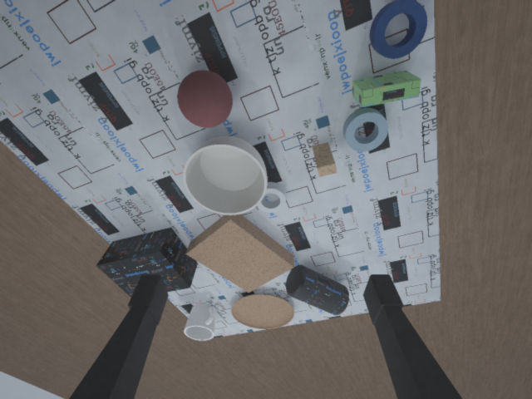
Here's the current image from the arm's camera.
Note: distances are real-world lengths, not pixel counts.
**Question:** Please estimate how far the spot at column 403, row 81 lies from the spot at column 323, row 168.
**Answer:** 13.0 centimetres

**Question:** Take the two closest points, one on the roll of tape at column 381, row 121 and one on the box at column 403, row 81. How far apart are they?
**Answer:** 1.9 centimetres

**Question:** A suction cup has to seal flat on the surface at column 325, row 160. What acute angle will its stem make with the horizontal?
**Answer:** 0°

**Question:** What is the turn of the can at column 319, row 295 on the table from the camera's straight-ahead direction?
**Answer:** 60°

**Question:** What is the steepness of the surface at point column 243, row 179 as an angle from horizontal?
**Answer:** 0°

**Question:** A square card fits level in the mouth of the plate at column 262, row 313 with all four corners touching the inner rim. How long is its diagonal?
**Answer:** 15.0 centimetres

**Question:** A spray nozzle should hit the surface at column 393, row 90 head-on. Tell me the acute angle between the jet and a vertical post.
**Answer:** 0°

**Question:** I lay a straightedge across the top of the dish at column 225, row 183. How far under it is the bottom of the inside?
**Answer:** 4.8 centimetres

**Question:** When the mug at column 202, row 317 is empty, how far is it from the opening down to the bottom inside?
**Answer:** 5.4 centimetres

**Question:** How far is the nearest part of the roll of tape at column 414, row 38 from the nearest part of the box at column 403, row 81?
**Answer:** 1.9 centimetres

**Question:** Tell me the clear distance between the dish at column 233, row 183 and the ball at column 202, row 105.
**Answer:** 1.9 centimetres

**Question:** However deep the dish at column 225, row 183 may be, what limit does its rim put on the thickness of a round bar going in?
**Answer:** 11.2 centimetres

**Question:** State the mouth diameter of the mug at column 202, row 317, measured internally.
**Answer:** 6.5 centimetres

